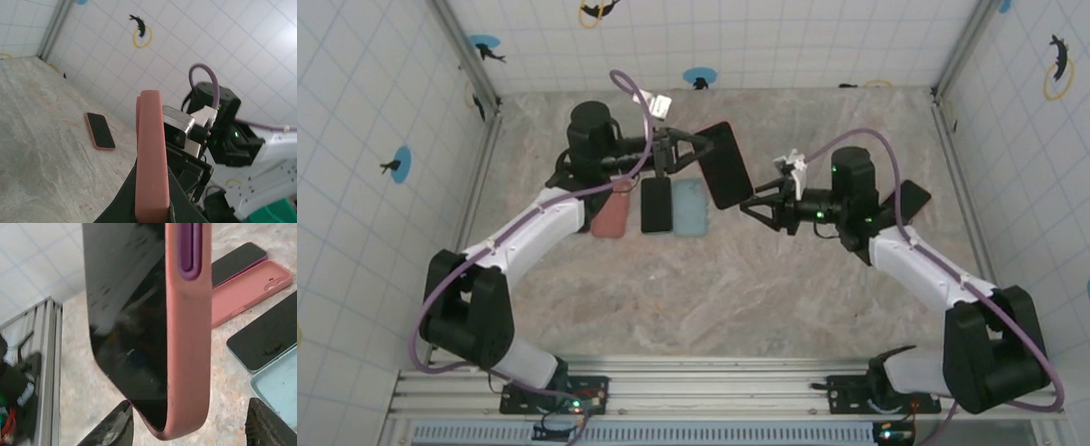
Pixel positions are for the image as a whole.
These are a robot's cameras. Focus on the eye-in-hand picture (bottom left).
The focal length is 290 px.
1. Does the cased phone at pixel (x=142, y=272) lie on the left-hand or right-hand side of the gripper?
left
